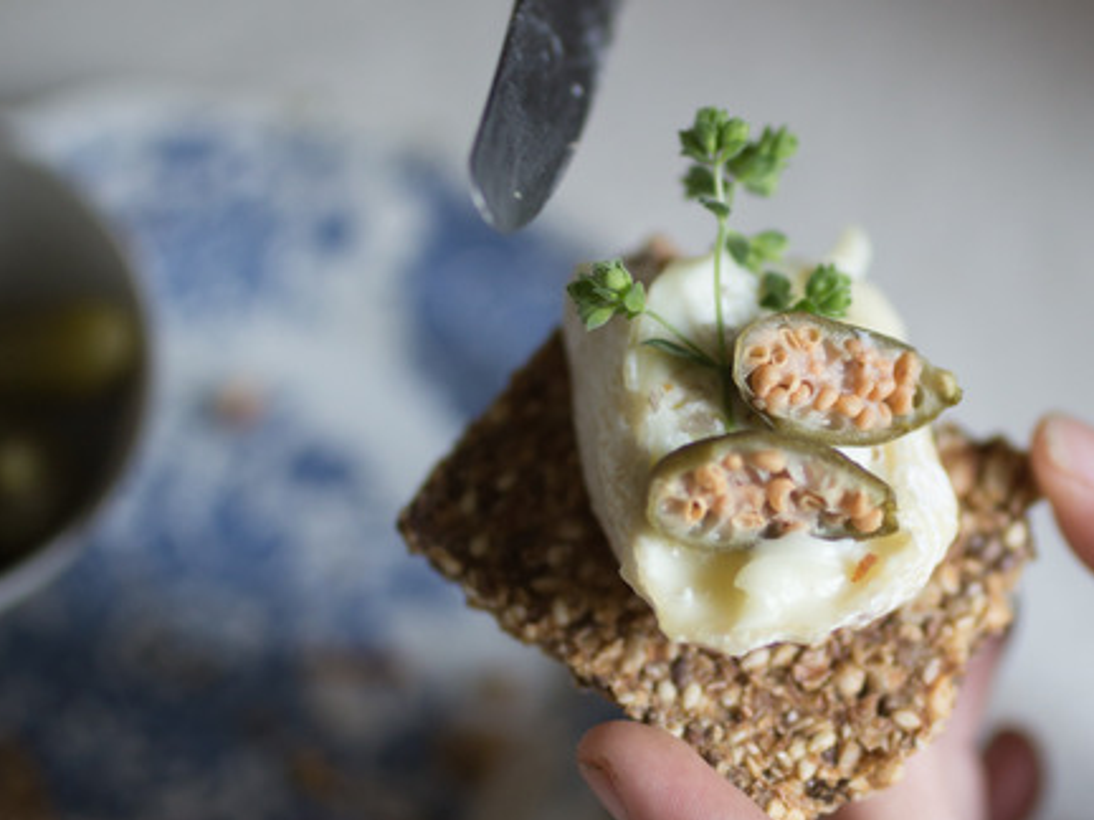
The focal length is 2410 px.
Query: Edge to edge, how wide is the soft cheese slice located at <692, 411>?
Result: around 3.7 cm
Query: Could you tell me the width of the fresh herb sprig located at <755, 254>?
Result: around 2.5 cm
Query: What's the range from the camera to the seeded cracker located at <690, 687>?
Result: around 25.9 cm
